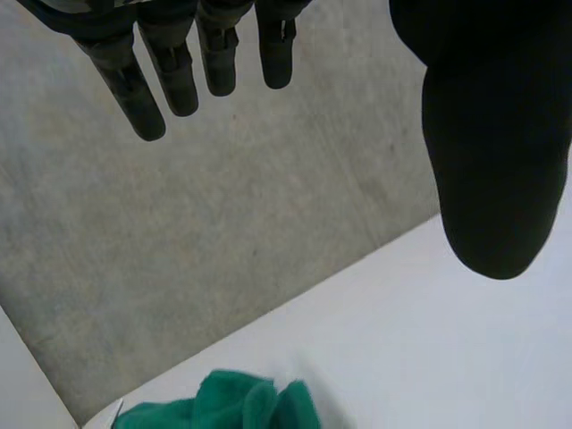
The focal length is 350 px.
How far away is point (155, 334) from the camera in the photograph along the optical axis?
56.1 cm

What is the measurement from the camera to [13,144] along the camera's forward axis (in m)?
0.508

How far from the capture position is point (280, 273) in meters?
0.603

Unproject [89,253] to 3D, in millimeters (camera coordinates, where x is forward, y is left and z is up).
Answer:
(536, 303, -55)

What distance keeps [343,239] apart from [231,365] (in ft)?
0.930

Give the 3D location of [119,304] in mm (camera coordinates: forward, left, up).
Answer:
(548, 263, -136)

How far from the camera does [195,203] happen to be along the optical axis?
567 mm

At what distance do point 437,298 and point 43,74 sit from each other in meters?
0.618

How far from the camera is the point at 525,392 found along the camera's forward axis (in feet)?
0.752

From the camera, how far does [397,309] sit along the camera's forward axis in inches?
15.91

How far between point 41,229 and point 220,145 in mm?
296

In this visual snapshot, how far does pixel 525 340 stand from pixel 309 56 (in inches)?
20.44

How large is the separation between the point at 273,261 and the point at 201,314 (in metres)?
0.146

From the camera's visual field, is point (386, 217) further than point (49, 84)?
Yes

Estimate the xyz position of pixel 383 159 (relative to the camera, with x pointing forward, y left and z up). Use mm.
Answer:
(638, -176, 106)

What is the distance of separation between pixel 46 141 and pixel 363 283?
20.29 inches

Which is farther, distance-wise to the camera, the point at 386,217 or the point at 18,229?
the point at 386,217

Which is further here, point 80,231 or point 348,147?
point 348,147

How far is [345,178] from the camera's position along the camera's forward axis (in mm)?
623

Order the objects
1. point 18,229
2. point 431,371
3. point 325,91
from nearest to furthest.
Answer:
1. point 431,371
2. point 18,229
3. point 325,91

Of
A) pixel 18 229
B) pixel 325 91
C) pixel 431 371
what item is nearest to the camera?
pixel 431 371

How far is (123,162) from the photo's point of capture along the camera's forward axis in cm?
54.1

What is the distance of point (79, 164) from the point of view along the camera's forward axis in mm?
528
